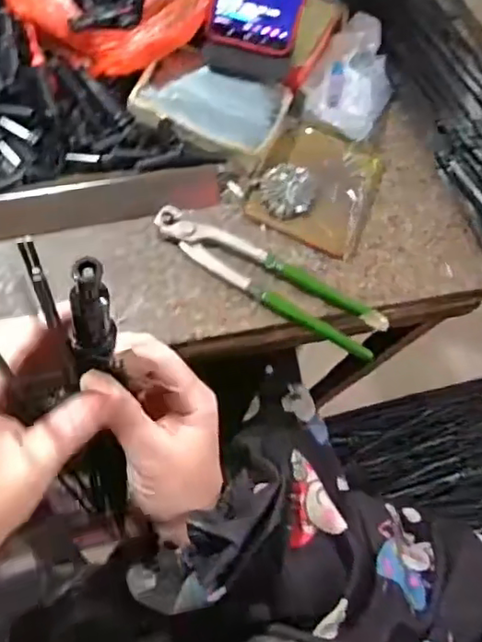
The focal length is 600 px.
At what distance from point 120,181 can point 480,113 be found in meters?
0.342

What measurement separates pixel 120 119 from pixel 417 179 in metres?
0.283

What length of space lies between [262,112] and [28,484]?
14.79 inches

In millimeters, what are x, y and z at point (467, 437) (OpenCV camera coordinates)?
(430, 208, 1265)

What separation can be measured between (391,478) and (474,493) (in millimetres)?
162

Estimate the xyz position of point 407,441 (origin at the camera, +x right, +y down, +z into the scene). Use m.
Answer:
(0.312, 0.216, 1.246)

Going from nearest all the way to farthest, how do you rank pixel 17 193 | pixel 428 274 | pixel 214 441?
1. pixel 214 441
2. pixel 17 193
3. pixel 428 274

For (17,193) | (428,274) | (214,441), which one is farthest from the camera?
(428,274)

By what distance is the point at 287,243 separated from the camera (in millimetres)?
517

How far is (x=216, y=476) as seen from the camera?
1.156ft

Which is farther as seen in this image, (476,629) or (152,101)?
(152,101)

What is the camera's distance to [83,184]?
1.574ft

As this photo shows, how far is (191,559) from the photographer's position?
344mm

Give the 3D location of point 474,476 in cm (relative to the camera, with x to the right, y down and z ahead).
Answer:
(43.6, 28.0, 126.4)

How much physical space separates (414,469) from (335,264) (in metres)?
0.816

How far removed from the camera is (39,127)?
1.533ft

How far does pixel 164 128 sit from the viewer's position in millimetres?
494

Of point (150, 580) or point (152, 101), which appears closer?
point (150, 580)

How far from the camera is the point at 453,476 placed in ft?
4.148

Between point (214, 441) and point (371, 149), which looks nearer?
point (214, 441)

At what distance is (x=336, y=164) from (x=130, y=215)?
0.648 ft

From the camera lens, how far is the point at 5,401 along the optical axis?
288 millimetres

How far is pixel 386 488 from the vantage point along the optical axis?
1.235m
